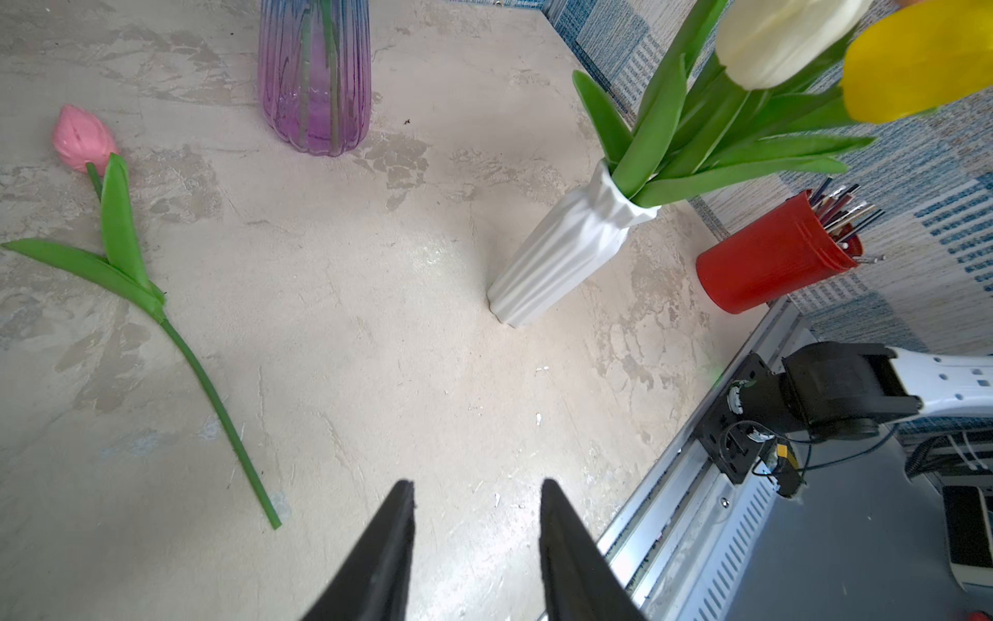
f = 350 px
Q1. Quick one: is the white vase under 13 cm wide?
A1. Yep

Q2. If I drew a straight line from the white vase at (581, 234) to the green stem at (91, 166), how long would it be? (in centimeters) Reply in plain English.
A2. Best guess: 37.3 cm.

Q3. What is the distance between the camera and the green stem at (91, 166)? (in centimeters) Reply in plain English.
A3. Roughly 26.4 cm from the viewpoint.

